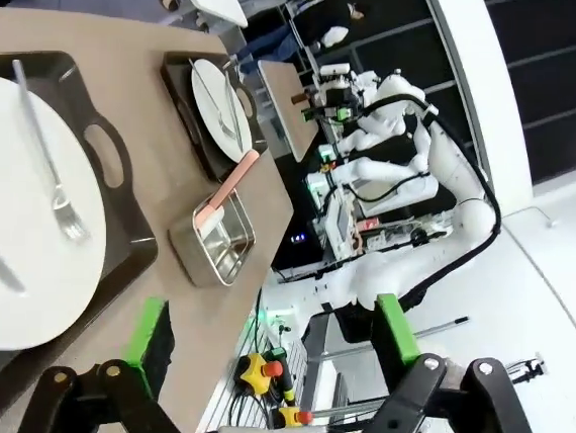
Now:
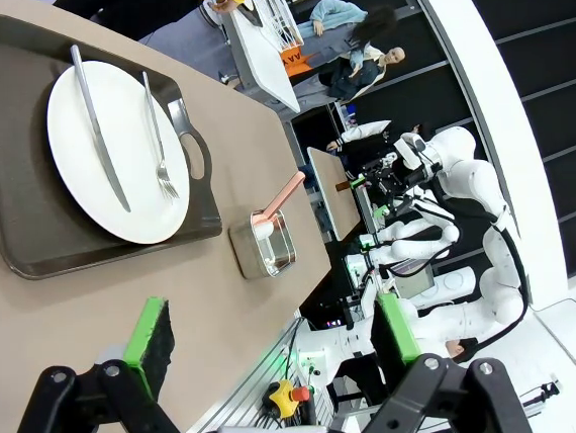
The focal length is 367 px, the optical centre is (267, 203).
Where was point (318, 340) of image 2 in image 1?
[286, 295]
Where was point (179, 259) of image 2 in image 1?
[108, 310]
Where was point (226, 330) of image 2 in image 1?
[182, 364]
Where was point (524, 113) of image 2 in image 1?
[489, 17]
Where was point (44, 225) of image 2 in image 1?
out of view
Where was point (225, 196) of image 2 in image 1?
[159, 185]
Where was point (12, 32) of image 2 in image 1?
out of view
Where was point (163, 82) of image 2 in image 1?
[49, 59]
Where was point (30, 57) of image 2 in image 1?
out of view
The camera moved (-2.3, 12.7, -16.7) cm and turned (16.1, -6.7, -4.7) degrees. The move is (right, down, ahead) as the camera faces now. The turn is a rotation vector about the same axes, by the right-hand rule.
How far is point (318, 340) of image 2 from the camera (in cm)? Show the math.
In image 1: (286, 295)
Lens distortion: too large to triangulate
Depth by eye ≈ 108.9 cm
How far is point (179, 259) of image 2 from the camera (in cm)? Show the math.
In image 1: (108, 310)
Lens distortion: too large to triangulate
Depth by eye ≈ 51.3 cm
